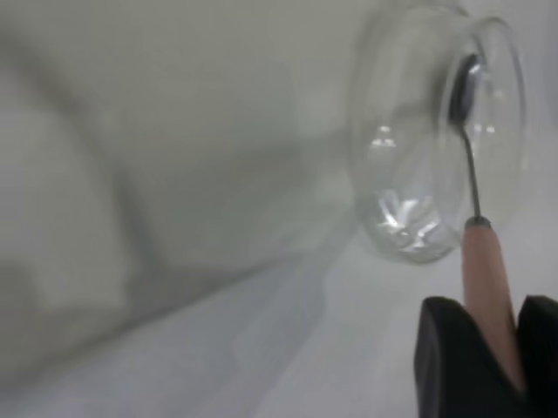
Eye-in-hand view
Prompt: Which of these is closer to the viewer: the cup lid at (409, 183) or pixel (151, 383)?
Response: Pixel (151, 383)

Prompt: Where along the depth axis is pixel (98, 314), counting from the camera? Measure in centimetres. Round it.
Response: 11 centimetres

Prompt: What's the 3D distance pixel (43, 333) to the cup lid at (409, 183)? Measure in centimetres. Round it.
Response: 14 centimetres

Prompt: How far is pixel (95, 14) from me, looking through this camera? Measure in centimetres. Round it.
Response: 10 centimetres

Prompt: the depth at pixel (43, 333)? Measure in centimetres. Round it.
Response: 10 centimetres

